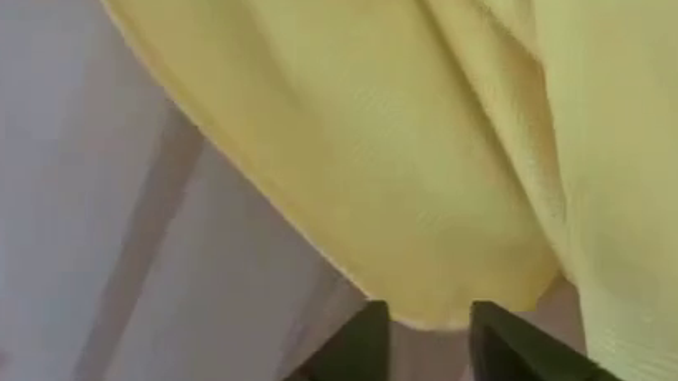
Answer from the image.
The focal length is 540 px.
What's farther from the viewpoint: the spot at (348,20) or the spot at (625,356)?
spot at (348,20)
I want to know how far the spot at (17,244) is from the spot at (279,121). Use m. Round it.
0.08
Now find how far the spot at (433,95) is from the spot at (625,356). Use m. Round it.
0.08
